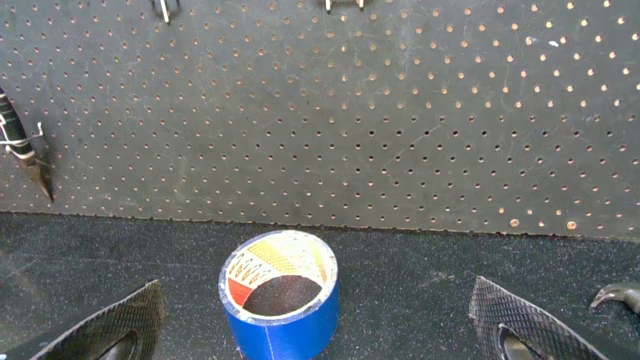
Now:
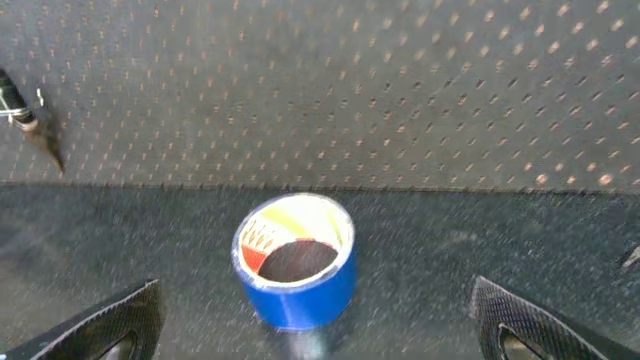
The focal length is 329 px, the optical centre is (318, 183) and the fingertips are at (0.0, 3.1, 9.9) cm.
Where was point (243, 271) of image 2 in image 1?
[229, 303]
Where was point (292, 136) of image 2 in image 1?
[282, 175]
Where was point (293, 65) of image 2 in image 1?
[286, 110]
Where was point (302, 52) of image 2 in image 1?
[295, 99]
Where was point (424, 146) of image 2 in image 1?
[405, 189]
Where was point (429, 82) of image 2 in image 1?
[409, 131]
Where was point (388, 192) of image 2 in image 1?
[371, 232]
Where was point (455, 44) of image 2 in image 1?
[432, 98]
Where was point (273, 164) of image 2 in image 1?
[262, 201]
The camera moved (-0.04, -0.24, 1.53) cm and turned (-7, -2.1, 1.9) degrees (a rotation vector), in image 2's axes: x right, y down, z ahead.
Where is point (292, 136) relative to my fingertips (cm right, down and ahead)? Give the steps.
In image 1: (282, 175)
Lens distortion: small
With the camera's turn undone = (282, 175) rotated by (7, 2.1, -1.9) degrees = (293, 136)
Disparity in x = 293 - 292 = 1 px, too small to triangulate
Depth ≈ 32.6 cm
Right of the camera = (x - centre x) · depth / focal length = (292 - 318) · 32.6 / 329 = -2.6 cm
Down from the camera = (y - centre y) · depth / focal length = (136 - 183) · 32.6 / 329 = -4.7 cm
Offset = (right, down, depth) - fingertips = (-2.6, -4.7, 32.6) - (0.0, 3.1, 9.9) = (-2.6, -7.8, 22.7) cm
Is that point where the fingertips would close? no
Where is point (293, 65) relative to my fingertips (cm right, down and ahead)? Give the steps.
In image 1: (286, 110)
Lens distortion: small
With the camera's turn undone = (286, 110) rotated by (7, 2.1, -1.9) degrees = (294, 68)
Disparity in y = 68 - 65 = 3 px, too small to triangulate
Depth ≈ 29.3 cm
Right of the camera = (x - centre x) · depth / focal length = (293 - 318) · 29.3 / 329 = -2.2 cm
Down from the camera = (y - centre y) · depth / focal length = (65 - 183) · 29.3 / 329 = -10.5 cm
Offset = (right, down, depth) - fingertips = (-2.2, -10.5, 29.3) - (0.0, 3.1, 9.9) = (-2.2, -13.6, 19.4) cm
Is that point where the fingertips would close? no
